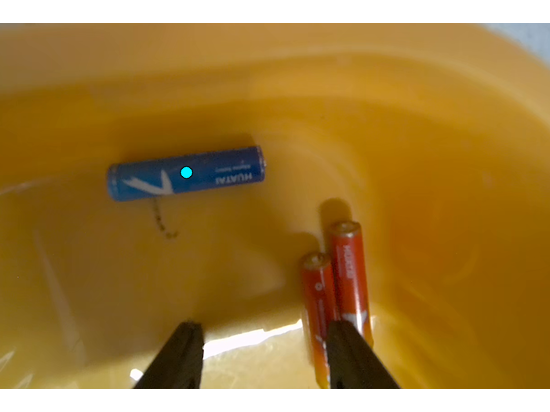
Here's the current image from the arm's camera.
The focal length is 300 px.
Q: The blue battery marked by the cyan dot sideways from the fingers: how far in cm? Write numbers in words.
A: two centimetres left
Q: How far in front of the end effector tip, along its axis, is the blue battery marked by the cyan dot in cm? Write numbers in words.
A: one centimetre
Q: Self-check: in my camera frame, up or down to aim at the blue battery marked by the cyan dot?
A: up
